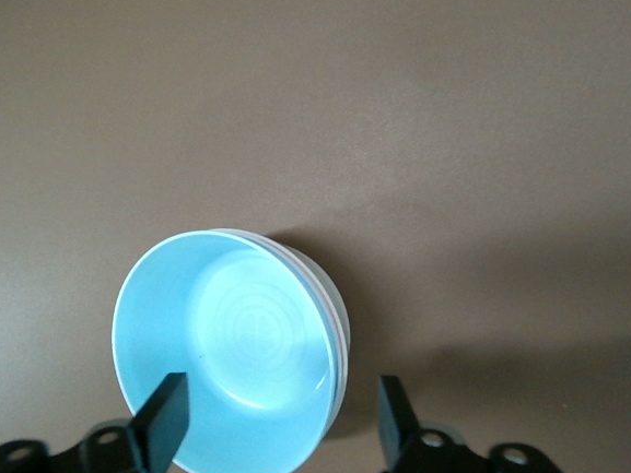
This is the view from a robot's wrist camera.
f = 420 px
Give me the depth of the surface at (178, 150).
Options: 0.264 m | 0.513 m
0.264 m
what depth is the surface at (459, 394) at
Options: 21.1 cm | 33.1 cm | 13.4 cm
21.1 cm
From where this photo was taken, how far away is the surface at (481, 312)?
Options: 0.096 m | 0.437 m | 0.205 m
0.205 m
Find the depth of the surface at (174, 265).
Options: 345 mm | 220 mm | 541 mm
220 mm
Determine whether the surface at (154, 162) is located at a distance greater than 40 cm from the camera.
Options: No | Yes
No
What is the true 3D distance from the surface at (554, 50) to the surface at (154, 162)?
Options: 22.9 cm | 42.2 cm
22.9 cm
